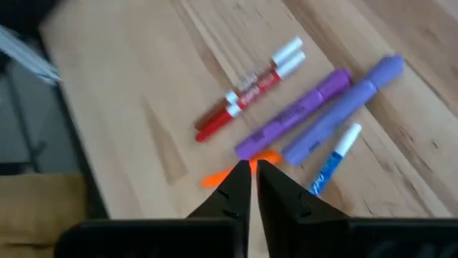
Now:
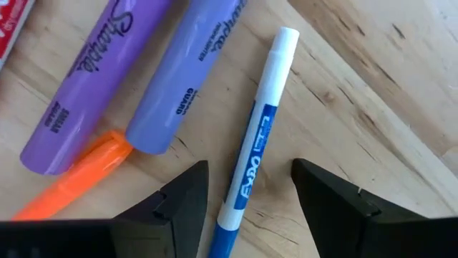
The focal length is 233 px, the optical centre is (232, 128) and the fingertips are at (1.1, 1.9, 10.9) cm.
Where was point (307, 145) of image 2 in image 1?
[370, 187]
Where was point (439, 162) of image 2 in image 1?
out of view
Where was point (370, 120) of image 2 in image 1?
[412, 187]
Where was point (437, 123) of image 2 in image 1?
out of view
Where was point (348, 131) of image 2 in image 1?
[395, 187]
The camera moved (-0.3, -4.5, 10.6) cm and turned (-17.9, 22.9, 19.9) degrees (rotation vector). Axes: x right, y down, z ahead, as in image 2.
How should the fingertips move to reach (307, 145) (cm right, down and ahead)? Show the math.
Match in image 1: (370, 187)
Lens distortion: small
Corrected for the turn = (370, 187) rotated by (17.9, -22.9, -19.9) degrees = (262, 82)
Parallax in y = 82 - 145 = -63 px
Pixels from centre = 82 - 128 = -46 px
Depth = (focal length · move down - pixels from centre · move ahead) / parallax = (233 · (-4.5) - (-46) · 10.6) / (-63) = (-1048.5 - (-487.6)) / (-63) = -560.9 / (-63) = 8.9 cm
Right of the camera = (x - centre x) · depth / focal length = (307 - 232) · 8.9 / 233 = 2.9 cm
Down from the camera = (y - centre y) · depth / focal length = (145 - 128) · 8.9 / 233 = 0.6 cm
From the fingertips = (right, down, depth) - fingertips = (2.9, 0.6, 8.9) - (1.1, 1.9, 10.9) = (1.8, -1.3, -2.0) cm
Would the fingertips close on that exact spot? no
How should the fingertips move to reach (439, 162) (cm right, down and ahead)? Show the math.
Match in image 1: out of view, so can't triangulate
Depth ≈ 9.8 cm
Right of the camera = (x - centre x) · depth / focal length = (439 - 232) · 9.8 / 233 = 8.7 cm
Down from the camera = (y - centre y) · depth / focal length = (162 - 128) · 9.8 / 233 = 1.4 cm
From the fingertips = (right, down, depth) - fingertips = (8.7, 1.4, 9.8) - (1.1, 1.9, 10.9) = (7.6, -0.5, -1.1) cm
Would the fingertips close on that exact spot? no
